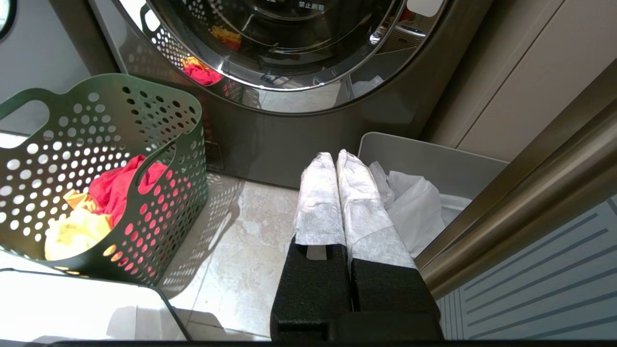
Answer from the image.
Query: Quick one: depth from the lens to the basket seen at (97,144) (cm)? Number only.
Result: 69.9
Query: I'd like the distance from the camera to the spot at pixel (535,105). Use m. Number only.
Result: 0.524
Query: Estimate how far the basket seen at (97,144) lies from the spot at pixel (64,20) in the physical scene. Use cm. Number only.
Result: 24.9
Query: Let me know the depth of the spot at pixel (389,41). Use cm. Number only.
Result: 50.0
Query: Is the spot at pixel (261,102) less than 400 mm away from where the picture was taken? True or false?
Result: false
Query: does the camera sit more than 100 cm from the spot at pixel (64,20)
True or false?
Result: false
